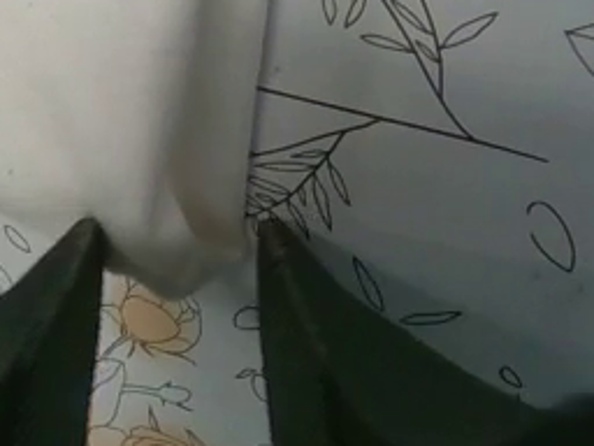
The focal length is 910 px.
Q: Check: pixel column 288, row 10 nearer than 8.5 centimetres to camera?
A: No.
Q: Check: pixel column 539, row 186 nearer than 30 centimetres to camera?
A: Yes.
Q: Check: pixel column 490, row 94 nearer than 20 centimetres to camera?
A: Yes.
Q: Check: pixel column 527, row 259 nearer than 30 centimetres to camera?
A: Yes.
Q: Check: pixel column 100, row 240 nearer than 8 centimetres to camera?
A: No.
